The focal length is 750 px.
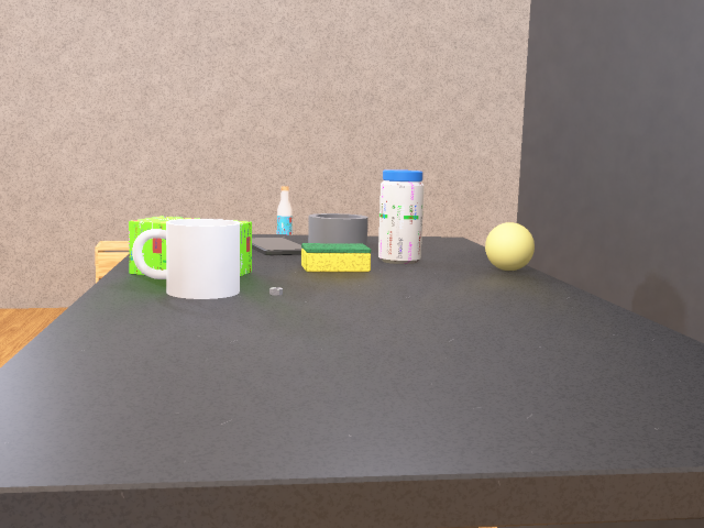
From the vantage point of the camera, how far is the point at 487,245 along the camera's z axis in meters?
1.031

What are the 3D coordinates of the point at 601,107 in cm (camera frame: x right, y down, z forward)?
(36.7, -23.1, 110.7)

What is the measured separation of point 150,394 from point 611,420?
29.4 centimetres

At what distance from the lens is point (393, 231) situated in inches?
41.94

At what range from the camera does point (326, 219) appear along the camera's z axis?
3.988 ft

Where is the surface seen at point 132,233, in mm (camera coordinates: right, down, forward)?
(-268, -37, 920)

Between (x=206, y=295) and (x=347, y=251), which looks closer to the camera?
(x=206, y=295)

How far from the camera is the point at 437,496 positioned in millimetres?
383

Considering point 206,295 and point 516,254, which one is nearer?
point 206,295

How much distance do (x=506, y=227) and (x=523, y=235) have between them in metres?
0.025

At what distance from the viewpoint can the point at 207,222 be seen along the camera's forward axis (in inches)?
33.76

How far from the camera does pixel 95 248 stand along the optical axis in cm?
277.4

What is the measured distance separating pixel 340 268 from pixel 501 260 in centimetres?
21.9

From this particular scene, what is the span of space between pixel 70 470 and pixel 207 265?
0.427 metres

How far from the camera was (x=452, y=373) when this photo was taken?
0.557 m

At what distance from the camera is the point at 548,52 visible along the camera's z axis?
51.46 inches

